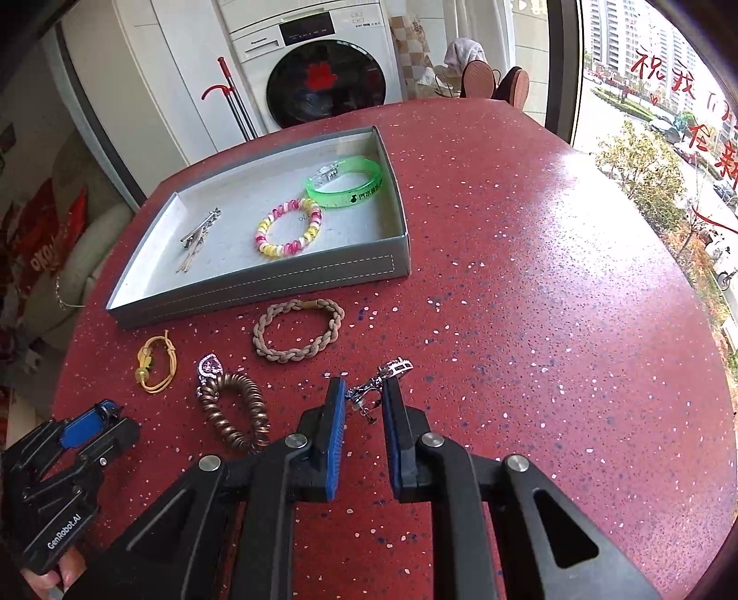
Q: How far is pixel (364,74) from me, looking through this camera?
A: 836 millimetres
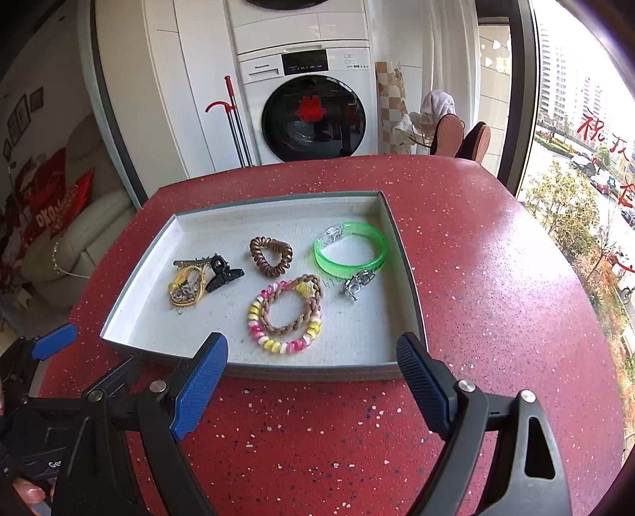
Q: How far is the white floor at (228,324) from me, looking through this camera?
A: 209 millimetres
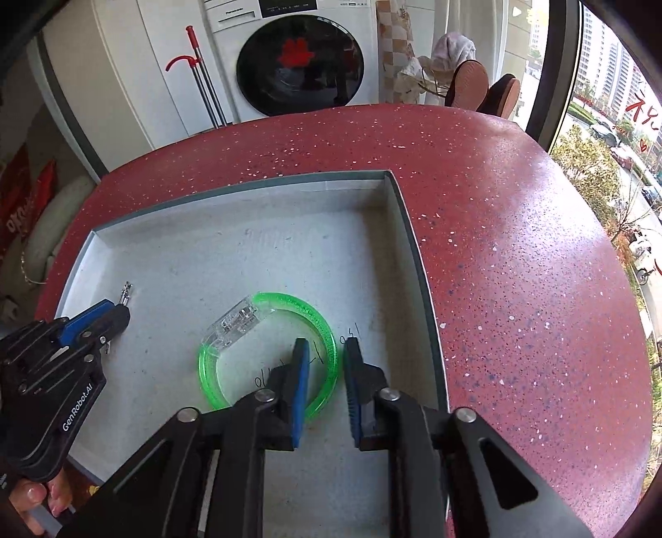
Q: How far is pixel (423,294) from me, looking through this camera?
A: 110 millimetres
